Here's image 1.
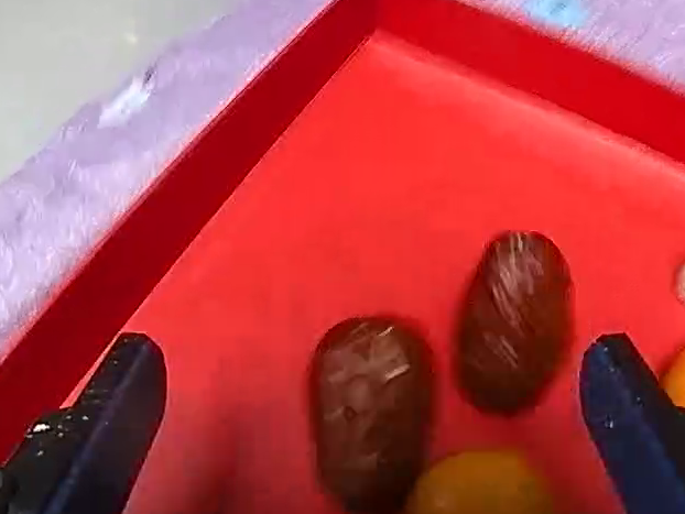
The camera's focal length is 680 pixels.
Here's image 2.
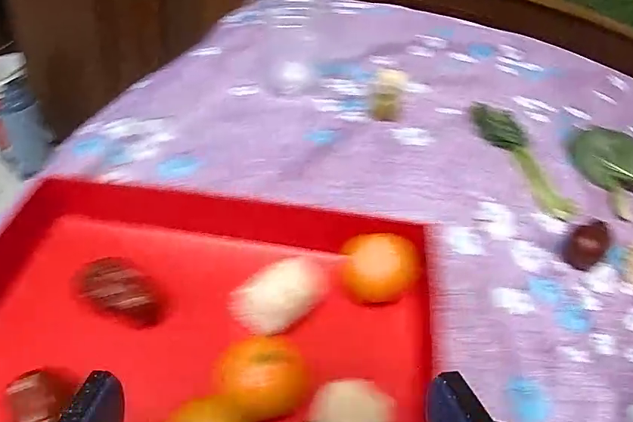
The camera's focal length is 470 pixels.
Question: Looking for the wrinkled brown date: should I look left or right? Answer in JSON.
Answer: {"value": "left"}

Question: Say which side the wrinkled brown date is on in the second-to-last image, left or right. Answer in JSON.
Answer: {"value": "right"}

